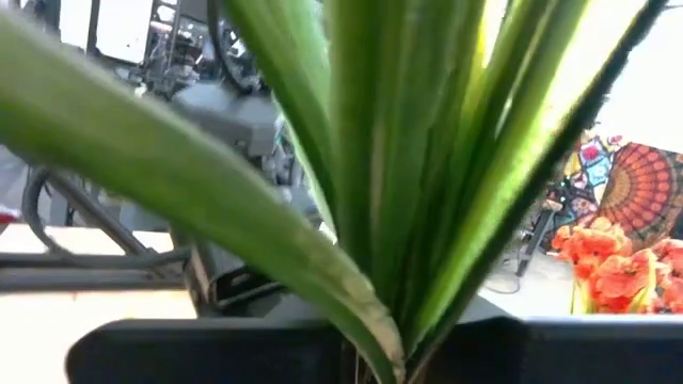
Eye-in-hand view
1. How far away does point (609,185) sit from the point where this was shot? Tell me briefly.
About 3.59 metres from the camera.
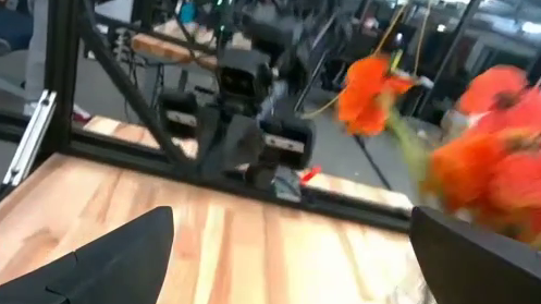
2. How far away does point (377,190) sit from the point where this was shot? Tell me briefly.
About 0.87 metres from the camera.
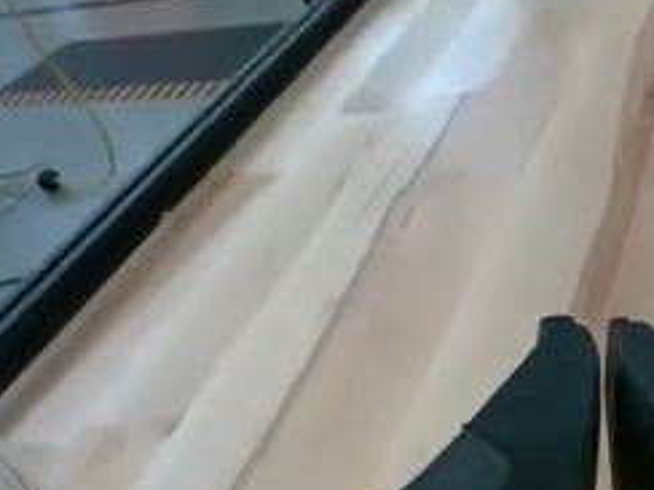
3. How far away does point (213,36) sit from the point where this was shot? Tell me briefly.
About 3.30 metres from the camera.
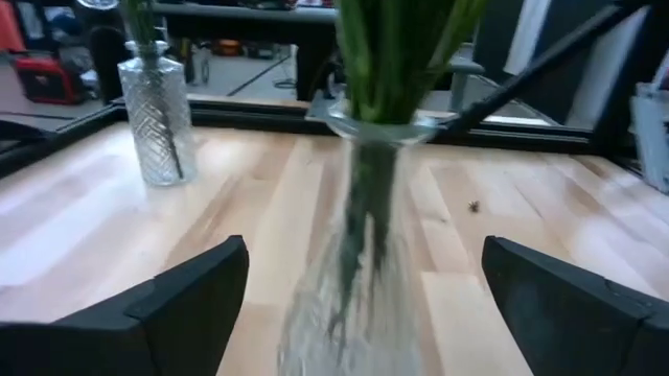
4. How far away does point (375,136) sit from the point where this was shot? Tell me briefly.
About 0.10 metres from the camera.
